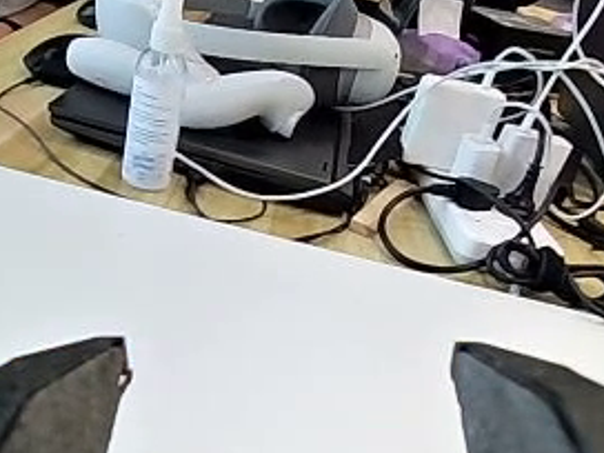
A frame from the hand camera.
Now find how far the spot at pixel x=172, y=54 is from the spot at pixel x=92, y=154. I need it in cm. 12.3 centimetres
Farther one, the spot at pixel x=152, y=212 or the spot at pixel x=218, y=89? The spot at pixel x=218, y=89
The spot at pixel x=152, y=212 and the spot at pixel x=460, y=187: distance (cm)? 26.7 centimetres
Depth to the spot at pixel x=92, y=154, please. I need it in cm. 57.3 centimetres
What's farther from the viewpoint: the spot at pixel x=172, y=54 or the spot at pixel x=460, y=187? The spot at pixel x=460, y=187
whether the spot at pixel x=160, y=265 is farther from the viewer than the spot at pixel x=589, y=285 No
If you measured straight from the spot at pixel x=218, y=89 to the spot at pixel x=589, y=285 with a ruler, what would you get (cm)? 34.7 centimetres
